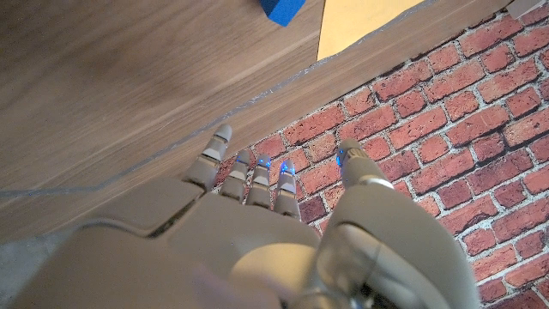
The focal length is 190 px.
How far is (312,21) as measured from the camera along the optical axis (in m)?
0.213

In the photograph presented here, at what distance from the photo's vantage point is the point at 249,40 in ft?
0.632

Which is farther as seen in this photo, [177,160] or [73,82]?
[177,160]

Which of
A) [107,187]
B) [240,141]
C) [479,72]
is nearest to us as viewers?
[107,187]

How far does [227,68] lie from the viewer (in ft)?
0.705

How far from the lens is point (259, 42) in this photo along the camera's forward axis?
0.202 metres

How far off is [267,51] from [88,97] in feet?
0.571

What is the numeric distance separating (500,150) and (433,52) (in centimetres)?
31.7

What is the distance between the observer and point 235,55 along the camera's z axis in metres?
0.202

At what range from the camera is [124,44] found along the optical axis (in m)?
0.138

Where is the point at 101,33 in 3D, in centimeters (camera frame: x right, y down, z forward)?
(-11.5, -7.8, 12.5)

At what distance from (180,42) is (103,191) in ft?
1.106

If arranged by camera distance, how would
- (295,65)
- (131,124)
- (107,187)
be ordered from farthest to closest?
(107,187) > (295,65) > (131,124)

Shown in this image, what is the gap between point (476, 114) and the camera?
0.545m

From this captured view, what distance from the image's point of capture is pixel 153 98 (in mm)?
201

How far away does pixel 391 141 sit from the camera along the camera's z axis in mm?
550

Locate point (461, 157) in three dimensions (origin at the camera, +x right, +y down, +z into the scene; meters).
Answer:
(0.518, -0.010, 0.539)

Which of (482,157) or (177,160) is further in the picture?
(482,157)

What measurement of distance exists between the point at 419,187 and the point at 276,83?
503mm

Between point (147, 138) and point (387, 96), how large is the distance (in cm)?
60.0

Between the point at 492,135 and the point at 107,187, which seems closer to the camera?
the point at 107,187

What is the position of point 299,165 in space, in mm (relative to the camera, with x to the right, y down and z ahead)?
(65, 11, 559)

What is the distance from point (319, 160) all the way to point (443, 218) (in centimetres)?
37.4
